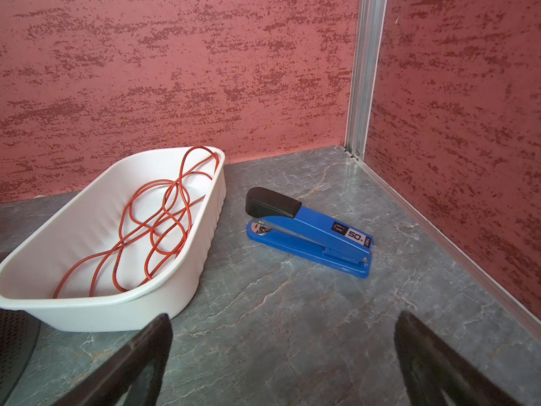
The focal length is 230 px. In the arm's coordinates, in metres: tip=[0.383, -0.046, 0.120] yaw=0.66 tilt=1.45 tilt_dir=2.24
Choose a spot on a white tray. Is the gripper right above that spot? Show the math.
White tray: pixel (100, 308)
Where the gripper would land: below the image
Gap right in the image ~ -0.133 m
Gap up in the image ~ 0.046 m
Image right, in the arm's axes = (cos(yaw), sin(yaw)) = (cos(0.66), sin(0.66)) = (0.790, 0.613)
Image up, in the arm's axes = (-sin(yaw), cos(yaw)) = (-0.613, 0.790)
Move = gap right * image right + gap up * image up = -0.133 * (0.790, 0.613) + 0.046 * (-0.613, 0.790) = (-0.133, -0.045) m
Target = tip + move = (0.383, -0.046) + (-0.133, -0.045) = (0.250, -0.091) m
Distance to move = sqrt((-0.133)**2 + (-0.045)**2) = 0.140 m
Lined up (within 0.02 m)? 0.140 >= 0.02, so no
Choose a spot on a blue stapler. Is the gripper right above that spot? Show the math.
Blue stapler: pixel (309, 232)
Where the gripper would land: below the image
Gap right in the image ~ 0.027 m
Gap up in the image ~ 0.128 m
Image right, in the arm's axes = (cos(yaw), sin(yaw)) = (cos(0.66), sin(0.66)) = (0.790, 0.613)
Image up, in the arm's axes = (-sin(yaw), cos(yaw)) = (-0.613, 0.790)
Move = gap right * image right + gap up * image up = 0.027 * (0.790, 0.613) + 0.128 * (-0.613, 0.790) = (-0.057, 0.118) m
Target = tip + move = (0.383, -0.046) + (-0.057, 0.118) = (0.326, 0.072) m
Distance to move = sqrt((-0.057)**2 + 0.118**2) = 0.131 m
Lined up (within 0.02 m)? 0.131 >= 0.02, so no
